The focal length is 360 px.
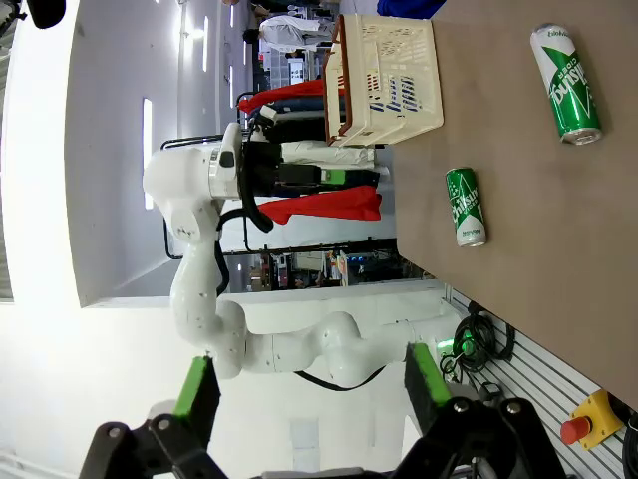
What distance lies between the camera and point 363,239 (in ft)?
9.932

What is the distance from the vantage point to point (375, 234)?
304.3 centimetres

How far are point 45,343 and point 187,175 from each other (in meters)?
2.288

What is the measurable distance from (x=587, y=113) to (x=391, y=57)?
483 millimetres

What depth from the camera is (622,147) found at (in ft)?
0.844

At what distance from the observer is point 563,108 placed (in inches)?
11.36

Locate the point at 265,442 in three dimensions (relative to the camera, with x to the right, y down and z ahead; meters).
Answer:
(-0.321, 1.177, 1.926)

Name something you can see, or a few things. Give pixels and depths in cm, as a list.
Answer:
- basket [384, 81]: 66.9 cm

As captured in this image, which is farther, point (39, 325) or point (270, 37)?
point (270, 37)

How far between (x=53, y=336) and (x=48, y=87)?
1.657 m

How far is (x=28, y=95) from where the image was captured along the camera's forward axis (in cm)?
165.4

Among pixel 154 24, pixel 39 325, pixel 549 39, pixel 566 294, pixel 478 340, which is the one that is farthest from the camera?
pixel 154 24

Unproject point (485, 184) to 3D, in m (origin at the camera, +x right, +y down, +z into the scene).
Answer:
(0.283, -0.106, 0.558)

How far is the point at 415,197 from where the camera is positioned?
92.4 cm

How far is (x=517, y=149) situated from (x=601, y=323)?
0.896 ft

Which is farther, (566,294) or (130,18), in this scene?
(130,18)

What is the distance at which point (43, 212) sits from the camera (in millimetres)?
1794

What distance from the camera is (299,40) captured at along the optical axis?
445.3 cm
